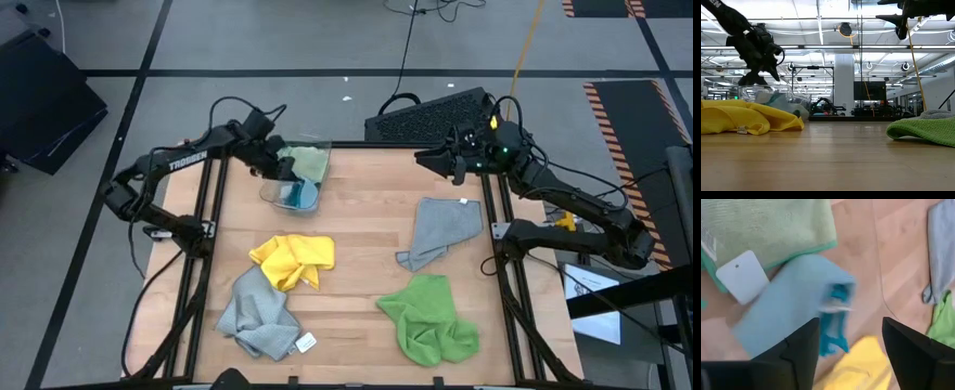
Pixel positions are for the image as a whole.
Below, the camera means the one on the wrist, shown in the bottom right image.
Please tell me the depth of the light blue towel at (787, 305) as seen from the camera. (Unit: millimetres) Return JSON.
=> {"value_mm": 158}
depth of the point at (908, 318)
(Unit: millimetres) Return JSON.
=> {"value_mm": 384}
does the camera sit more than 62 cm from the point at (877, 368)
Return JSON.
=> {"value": false}
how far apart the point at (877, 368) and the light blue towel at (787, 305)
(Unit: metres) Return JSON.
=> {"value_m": 0.223}
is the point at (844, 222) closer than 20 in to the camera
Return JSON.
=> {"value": true}
